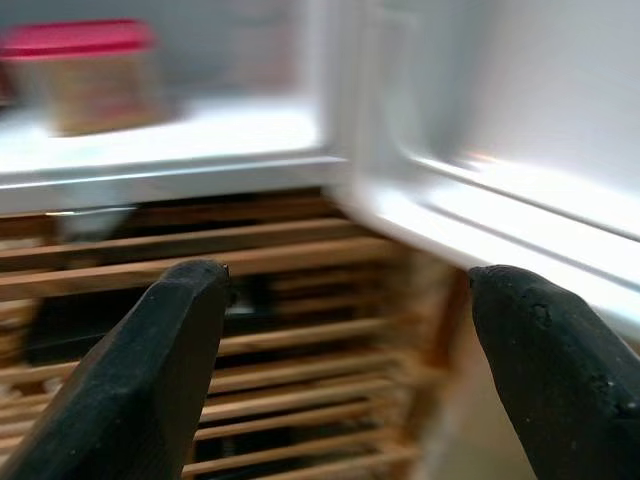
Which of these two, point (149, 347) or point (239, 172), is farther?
point (239, 172)

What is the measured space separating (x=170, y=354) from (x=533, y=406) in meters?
0.065

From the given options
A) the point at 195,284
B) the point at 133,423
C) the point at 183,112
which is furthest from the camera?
the point at 183,112

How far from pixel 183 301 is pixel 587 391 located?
6.6 centimetres

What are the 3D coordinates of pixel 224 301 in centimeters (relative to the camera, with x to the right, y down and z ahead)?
(-2.3, 1.6, 9.6)

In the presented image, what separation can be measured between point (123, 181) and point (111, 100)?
0.081 meters

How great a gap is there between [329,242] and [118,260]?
0.502 feet

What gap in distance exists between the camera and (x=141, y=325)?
0.065 meters

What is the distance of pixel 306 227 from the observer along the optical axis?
30.3 centimetres

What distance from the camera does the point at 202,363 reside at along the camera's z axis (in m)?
0.082

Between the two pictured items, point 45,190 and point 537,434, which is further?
point 45,190

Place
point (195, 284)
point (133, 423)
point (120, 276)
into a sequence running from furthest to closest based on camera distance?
1. point (120, 276)
2. point (195, 284)
3. point (133, 423)

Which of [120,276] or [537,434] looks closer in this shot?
[537,434]

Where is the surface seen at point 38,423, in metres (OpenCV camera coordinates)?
(-0.039, 0.026, 0.056)

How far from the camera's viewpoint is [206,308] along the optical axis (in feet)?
0.265

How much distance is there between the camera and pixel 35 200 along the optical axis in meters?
0.286

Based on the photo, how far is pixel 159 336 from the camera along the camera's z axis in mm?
63

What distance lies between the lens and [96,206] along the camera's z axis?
0.985 ft

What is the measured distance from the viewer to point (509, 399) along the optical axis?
85 millimetres

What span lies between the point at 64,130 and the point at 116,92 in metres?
0.052

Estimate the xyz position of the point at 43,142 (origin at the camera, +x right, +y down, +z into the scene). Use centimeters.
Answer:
(-21.3, -7.1, 30.8)

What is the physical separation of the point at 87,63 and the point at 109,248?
0.473 ft

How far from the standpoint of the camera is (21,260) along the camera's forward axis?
0.271 metres
